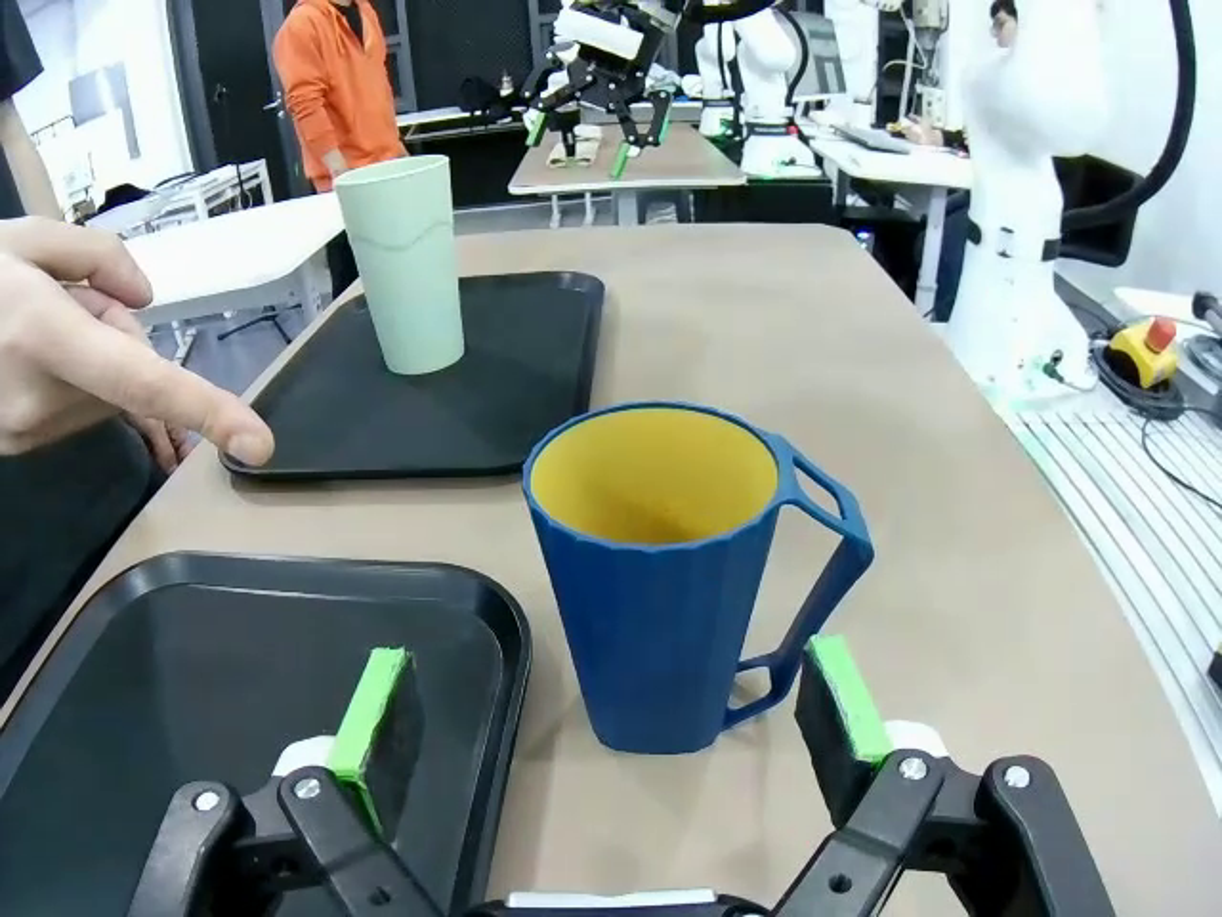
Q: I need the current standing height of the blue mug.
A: Roughly 11.7 centimeters
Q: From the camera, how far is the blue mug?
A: Roughly 25.8 centimeters
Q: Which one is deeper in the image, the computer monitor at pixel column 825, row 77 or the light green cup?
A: The computer monitor
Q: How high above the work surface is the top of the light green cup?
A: Roughly 15.9 centimeters
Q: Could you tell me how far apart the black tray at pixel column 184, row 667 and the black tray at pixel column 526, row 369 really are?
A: Roughly 32.1 centimeters
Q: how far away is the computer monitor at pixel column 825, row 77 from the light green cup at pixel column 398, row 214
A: Roughly 259.5 centimeters
